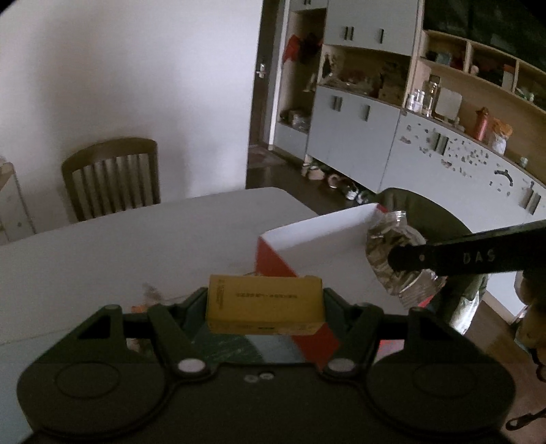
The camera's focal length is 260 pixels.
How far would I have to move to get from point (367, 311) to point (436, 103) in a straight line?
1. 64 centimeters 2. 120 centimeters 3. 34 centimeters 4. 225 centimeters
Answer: 4
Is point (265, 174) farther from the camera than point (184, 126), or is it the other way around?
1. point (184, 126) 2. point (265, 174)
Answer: 2
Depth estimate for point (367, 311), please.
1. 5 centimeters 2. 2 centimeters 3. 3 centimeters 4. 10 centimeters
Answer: 4
